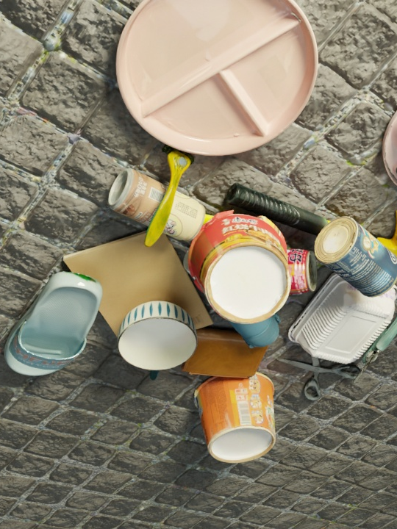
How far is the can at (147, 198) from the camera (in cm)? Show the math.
Edge pixels: (112, 184), (202, 225)
Physical size ≈ 12.9 cm
Apparent size = √((202 − 112)² + (225 − 184)²) = 99 px
Focal length ≈ 670 px
Depth = focal length × physical size ÷ apparent size = 670 × 12.9 ÷ 99 = 87.3 cm
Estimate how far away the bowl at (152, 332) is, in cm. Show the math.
Edge pixels: (118, 336), (196, 336)
Physical size ≈ 11.7 cm
Apparent size = 196 − 118 = 78 px
Depth = focal length × physical size ÷ apparent size = 670 × 11.7 ÷ 78 = 100.5 cm
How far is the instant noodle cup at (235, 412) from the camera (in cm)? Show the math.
Edge pixels: (235, 378), (235, 463)
Physical size ≈ 15.3 cm
Apparent size = 463 − 378 = 85 px
Depth = focal length × physical size ÷ apparent size = 670 × 15.3 ÷ 85 = 120.6 cm
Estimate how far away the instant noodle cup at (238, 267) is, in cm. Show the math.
Edge pixels: (239, 213), (239, 323)
Physical size ≈ 14.4 cm
Apparent size = 323 − 213 = 110 px
Depth = focal length × physical size ÷ apparent size = 670 × 14.4 ÷ 110 = 87.7 cm
